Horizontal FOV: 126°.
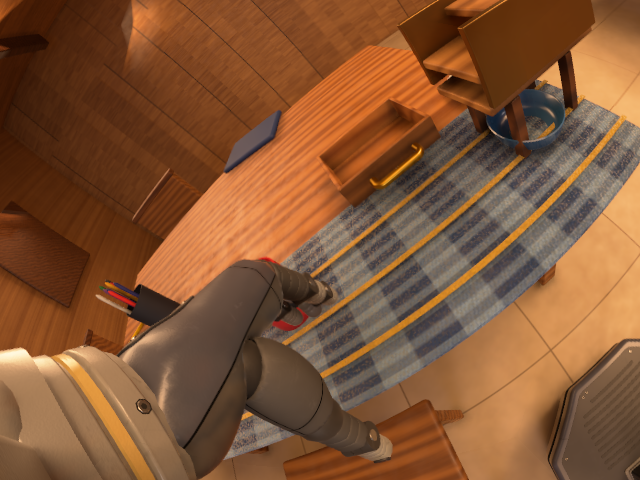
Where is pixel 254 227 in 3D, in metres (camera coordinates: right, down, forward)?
(-0.179, -0.034, 0.783)

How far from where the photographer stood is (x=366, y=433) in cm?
11.8

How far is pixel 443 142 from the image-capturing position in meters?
0.488

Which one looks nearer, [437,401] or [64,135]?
[437,401]

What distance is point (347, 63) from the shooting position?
1.049m

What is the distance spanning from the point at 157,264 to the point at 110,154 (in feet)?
9.131

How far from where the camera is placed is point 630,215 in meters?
0.680

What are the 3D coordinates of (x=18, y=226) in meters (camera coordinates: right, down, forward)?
(-3.088, -0.138, 1.830)

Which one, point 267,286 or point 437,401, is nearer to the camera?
point 267,286

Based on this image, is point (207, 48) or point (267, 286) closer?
point (267, 286)

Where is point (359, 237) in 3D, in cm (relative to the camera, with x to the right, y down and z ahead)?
(6.8, -0.4, 49.7)

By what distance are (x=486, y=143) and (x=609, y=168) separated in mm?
217

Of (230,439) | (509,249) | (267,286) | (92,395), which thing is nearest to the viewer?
(92,395)

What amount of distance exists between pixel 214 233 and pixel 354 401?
762 mm

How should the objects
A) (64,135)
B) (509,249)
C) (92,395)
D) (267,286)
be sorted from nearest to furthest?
(92,395), (267,286), (509,249), (64,135)

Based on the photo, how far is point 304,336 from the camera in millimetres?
465

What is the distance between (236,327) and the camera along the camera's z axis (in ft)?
0.302

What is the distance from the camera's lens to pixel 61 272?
83.18 inches

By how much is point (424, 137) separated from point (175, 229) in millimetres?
1227

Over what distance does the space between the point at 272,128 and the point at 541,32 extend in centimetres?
97.8

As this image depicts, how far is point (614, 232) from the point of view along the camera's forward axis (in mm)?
716

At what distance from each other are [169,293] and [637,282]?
1732 mm

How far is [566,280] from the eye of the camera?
2.620 ft
